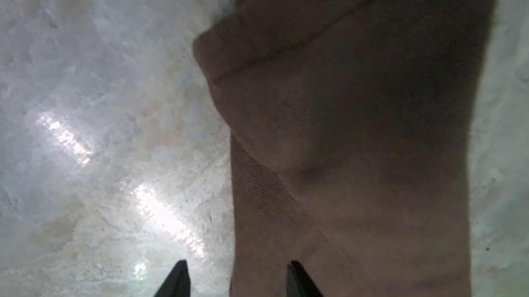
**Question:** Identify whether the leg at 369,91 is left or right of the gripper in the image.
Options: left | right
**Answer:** right

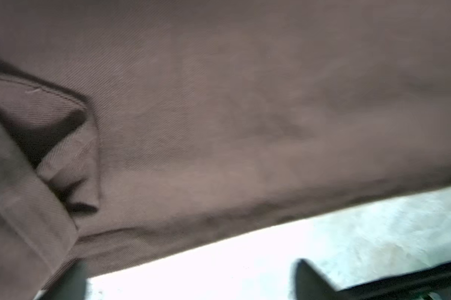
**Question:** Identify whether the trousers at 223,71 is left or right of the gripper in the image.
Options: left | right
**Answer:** right

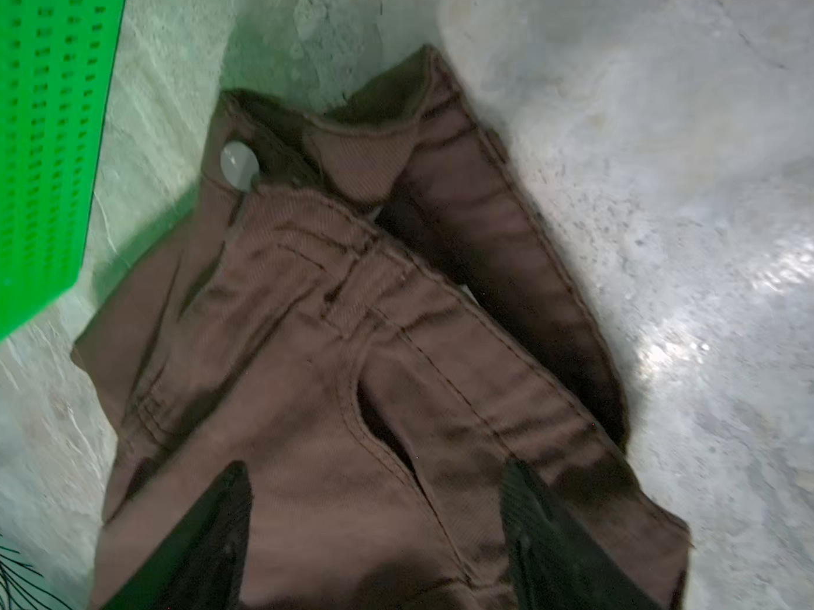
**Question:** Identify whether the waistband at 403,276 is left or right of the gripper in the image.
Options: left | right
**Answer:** right

